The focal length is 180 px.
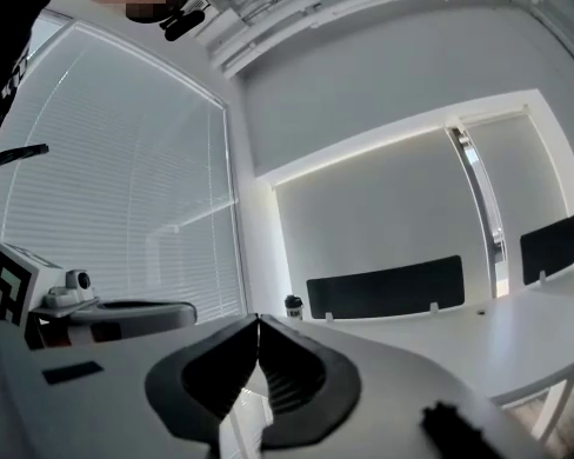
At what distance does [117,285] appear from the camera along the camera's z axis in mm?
419

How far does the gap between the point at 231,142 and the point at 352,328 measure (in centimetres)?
127.9

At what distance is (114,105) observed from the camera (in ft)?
1.45

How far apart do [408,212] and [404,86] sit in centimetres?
74.5

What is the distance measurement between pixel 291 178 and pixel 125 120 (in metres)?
1.05

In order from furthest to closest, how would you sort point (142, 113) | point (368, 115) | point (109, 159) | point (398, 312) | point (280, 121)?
point (280, 121), point (368, 115), point (398, 312), point (142, 113), point (109, 159)

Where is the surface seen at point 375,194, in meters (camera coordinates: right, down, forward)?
(0.530, -0.201, 1.006)

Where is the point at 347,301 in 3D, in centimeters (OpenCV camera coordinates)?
(32.1, 37.5, 88.6)

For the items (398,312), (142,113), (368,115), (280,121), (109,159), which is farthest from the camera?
(280,121)

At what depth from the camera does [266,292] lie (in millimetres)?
1049

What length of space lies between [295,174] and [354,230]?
550mm

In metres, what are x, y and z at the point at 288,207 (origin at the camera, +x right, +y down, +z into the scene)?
(0.014, -0.156, 1.263)

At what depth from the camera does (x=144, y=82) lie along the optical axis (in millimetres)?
562

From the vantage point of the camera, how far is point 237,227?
0.96 m

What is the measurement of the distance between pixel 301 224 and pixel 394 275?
0.65 metres

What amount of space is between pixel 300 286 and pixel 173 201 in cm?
93.7

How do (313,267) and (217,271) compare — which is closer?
(217,271)

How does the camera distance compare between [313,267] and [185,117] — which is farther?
[313,267]

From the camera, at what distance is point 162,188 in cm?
63.1

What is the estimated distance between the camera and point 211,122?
0.94 meters

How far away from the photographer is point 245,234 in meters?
1.00

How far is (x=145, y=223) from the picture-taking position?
0.55m

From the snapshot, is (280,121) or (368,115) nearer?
(368,115)
